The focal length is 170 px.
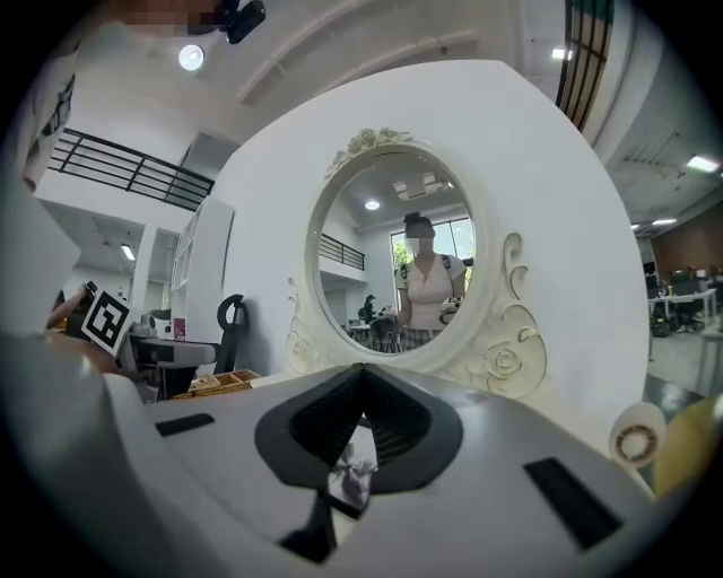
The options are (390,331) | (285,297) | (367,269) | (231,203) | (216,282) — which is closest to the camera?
(390,331)

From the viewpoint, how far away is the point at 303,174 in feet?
2.15

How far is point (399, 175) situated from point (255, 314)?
32.44 inches

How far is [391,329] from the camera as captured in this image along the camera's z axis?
401 millimetres

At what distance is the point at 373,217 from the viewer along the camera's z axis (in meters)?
0.48

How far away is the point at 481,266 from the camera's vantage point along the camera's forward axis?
281 millimetres

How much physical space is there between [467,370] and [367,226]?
1.426 ft

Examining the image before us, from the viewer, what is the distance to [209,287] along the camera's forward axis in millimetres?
966

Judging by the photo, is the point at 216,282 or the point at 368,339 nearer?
the point at 368,339

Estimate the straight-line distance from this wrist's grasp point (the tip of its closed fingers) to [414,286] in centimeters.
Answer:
31.4

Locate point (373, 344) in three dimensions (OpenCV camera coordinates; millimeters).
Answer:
(24, 151, 416)

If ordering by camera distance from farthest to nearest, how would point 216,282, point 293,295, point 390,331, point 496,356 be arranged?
point 216,282
point 293,295
point 390,331
point 496,356

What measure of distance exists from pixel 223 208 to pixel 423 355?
65.70 inches

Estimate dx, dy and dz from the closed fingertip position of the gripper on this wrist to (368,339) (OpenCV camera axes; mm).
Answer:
(20, 86, 318)

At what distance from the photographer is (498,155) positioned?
28.3 cm

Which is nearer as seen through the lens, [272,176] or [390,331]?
[390,331]

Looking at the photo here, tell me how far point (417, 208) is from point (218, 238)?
141.4 cm

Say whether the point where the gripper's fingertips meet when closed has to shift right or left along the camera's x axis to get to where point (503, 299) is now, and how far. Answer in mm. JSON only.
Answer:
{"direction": "right", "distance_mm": 259}

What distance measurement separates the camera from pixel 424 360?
311 mm

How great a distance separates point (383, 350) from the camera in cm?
39.8

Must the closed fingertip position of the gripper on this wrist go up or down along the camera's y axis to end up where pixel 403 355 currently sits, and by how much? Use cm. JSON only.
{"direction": "down", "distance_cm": 9.9}

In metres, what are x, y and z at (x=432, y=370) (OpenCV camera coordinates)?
(0.133, 0.168, 0.300)

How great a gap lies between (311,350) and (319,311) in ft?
0.40

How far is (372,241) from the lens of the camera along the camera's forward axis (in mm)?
469

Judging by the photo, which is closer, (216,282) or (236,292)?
(236,292)

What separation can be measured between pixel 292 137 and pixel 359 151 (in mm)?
793

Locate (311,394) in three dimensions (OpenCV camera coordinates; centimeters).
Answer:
(-2.4, 5.1, 7.0)
